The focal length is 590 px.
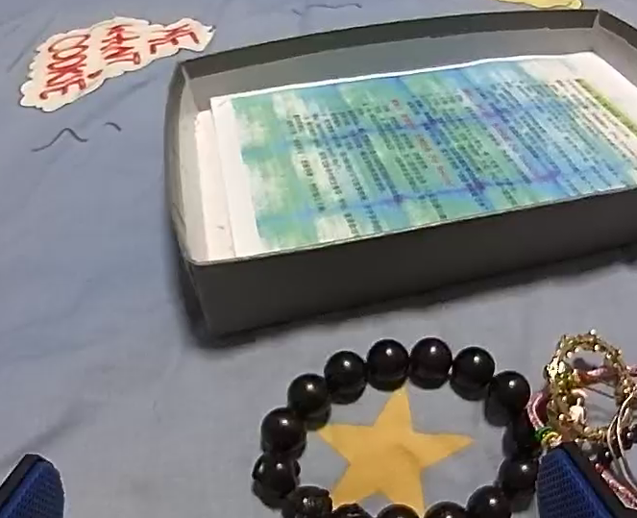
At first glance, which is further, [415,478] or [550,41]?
[550,41]

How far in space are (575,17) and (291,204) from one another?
0.842 ft

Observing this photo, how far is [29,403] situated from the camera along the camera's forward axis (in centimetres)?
19.6

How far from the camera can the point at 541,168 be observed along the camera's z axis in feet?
0.931

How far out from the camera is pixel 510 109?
32.6cm

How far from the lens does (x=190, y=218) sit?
0.252m

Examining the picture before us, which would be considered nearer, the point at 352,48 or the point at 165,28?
the point at 352,48

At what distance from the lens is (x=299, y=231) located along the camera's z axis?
0.259 meters

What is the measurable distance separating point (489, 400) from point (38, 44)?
1.533 ft

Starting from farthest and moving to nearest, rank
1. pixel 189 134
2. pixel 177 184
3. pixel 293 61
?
pixel 293 61 → pixel 189 134 → pixel 177 184

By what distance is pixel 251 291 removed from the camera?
206 mm

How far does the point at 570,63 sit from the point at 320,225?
237mm

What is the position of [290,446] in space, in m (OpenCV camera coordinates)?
(-0.009, 0.059, 0.181)

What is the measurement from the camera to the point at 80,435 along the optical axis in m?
0.187

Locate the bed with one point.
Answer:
(14, 253)

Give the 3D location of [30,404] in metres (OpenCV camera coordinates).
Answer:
(-0.107, 0.053, 0.196)

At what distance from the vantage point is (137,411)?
0.196 meters

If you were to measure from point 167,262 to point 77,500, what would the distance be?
0.371 ft

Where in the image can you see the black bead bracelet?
[394, 448]
